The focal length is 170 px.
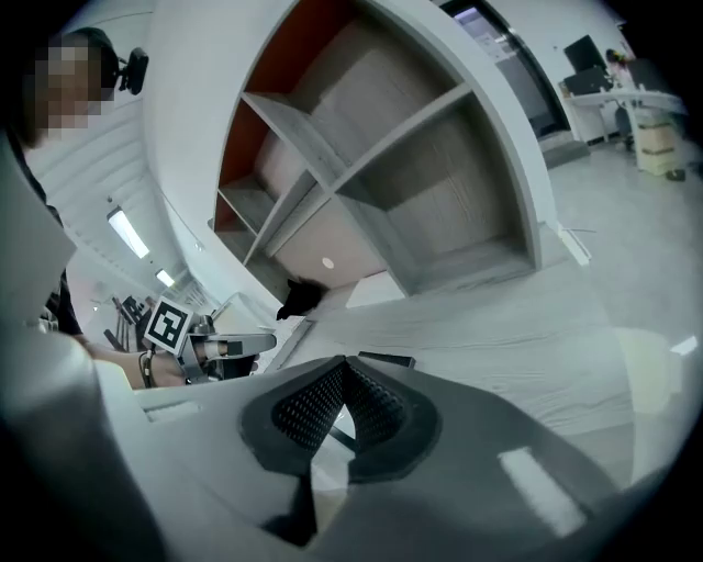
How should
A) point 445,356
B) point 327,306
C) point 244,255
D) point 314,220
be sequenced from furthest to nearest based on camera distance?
point 244,255, point 327,306, point 314,220, point 445,356

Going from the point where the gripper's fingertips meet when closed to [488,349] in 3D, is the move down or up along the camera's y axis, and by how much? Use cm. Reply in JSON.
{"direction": "down", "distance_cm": 4.2}

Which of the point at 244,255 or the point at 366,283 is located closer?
the point at 366,283

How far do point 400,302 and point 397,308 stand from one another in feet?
0.059

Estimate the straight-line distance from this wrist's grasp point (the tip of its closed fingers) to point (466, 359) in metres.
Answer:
0.186

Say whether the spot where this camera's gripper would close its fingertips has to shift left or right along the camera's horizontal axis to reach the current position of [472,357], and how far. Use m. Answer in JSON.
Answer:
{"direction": "right", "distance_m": 0.169}

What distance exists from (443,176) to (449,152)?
0.048m

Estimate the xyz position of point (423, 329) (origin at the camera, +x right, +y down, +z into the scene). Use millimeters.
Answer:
(128, 92, 264)

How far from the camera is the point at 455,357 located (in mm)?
192

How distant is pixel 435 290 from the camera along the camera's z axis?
315mm

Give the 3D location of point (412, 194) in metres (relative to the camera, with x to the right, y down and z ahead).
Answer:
(0.137, -0.177, 0.325)

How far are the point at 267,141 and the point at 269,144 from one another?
0.040 ft

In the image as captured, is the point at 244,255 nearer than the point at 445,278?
No

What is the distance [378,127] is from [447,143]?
5.36 inches

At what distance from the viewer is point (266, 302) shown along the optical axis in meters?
1.370

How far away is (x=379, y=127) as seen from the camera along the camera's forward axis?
26.0 centimetres

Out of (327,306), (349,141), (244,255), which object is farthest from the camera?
(244,255)

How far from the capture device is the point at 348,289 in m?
0.601

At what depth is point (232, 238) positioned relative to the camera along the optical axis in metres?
0.661

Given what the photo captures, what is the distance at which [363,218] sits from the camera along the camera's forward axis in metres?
0.303

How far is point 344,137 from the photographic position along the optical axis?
29.9 cm

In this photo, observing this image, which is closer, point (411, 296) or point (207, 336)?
point (207, 336)

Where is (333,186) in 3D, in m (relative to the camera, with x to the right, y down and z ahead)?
(-0.026, -0.152, 0.257)

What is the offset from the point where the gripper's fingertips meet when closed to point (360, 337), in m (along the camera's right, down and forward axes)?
(0.034, 0.084, 0.251)

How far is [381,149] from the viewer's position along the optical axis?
0.189m

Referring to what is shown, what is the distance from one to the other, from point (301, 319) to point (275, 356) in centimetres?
15.2

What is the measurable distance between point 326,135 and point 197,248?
205.3 cm
